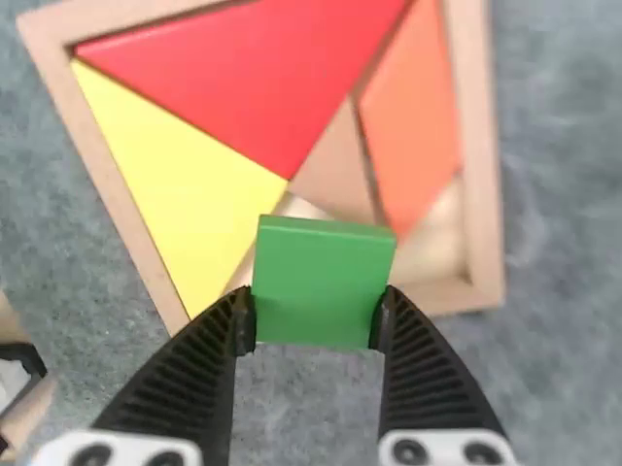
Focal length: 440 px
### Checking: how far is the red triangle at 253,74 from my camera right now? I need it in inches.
~5 inches

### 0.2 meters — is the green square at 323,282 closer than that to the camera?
yes

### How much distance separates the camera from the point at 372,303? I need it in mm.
~125 millimeters

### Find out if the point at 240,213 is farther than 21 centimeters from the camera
no

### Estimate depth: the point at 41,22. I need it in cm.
~12 centimeters

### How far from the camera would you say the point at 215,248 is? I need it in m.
~0.15 meters

